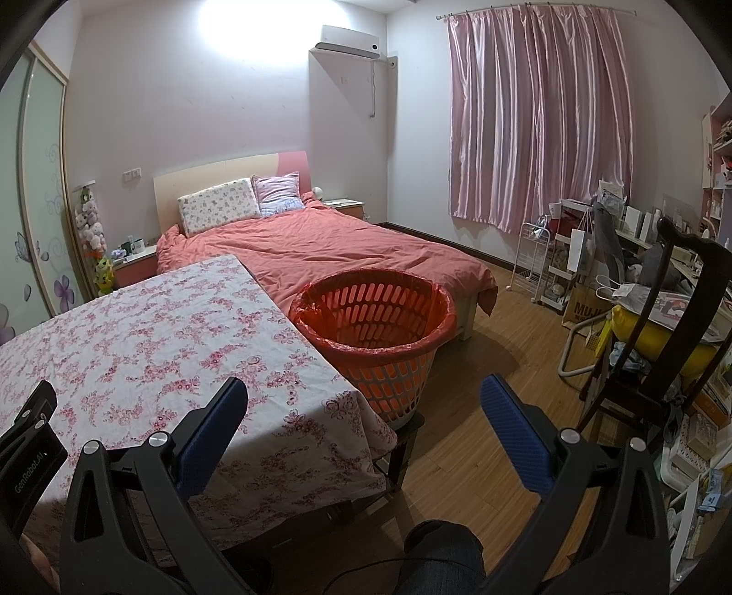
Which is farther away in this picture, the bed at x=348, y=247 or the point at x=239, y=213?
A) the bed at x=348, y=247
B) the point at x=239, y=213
B
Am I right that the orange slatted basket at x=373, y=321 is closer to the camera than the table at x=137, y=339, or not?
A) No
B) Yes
A
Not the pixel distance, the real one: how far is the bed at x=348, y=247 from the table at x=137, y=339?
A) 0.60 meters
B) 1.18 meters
B
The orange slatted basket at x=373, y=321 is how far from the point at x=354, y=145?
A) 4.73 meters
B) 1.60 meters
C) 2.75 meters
C
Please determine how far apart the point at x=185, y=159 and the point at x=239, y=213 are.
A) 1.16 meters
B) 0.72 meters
B
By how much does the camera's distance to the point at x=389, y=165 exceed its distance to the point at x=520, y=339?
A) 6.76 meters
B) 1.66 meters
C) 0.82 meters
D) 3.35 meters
B
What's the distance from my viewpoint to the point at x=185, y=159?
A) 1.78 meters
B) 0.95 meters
A
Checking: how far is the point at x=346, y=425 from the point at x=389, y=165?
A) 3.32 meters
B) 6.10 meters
A
